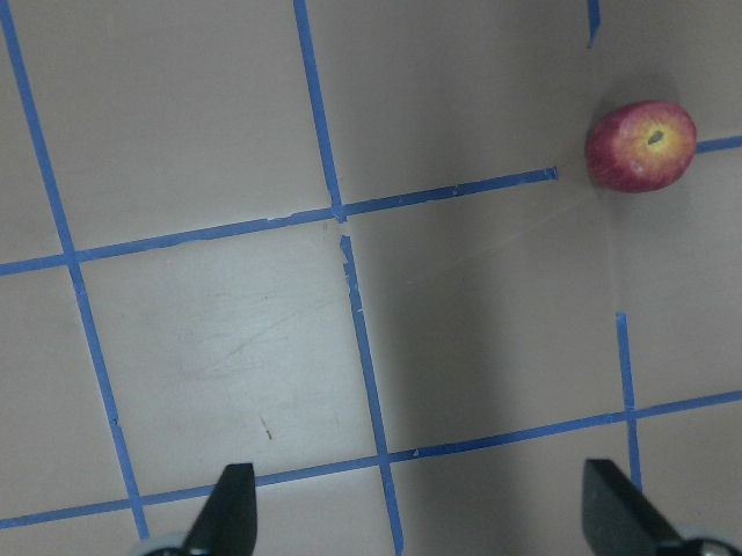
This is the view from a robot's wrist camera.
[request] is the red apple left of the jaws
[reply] no
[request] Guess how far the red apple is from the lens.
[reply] approximately 410 millimeters
